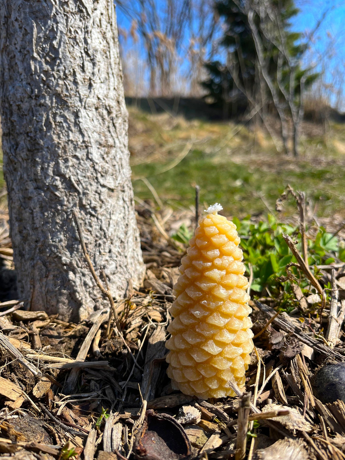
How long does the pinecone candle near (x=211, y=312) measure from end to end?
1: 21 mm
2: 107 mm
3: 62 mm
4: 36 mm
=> 2
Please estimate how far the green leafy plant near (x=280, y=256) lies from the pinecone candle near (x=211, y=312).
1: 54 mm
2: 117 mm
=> 2
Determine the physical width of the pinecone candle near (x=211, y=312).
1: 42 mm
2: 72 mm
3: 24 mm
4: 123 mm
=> 1
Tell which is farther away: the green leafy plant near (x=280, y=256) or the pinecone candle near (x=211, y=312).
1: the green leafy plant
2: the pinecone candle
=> 1
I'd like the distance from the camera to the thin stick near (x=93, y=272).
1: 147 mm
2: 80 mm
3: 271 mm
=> 3
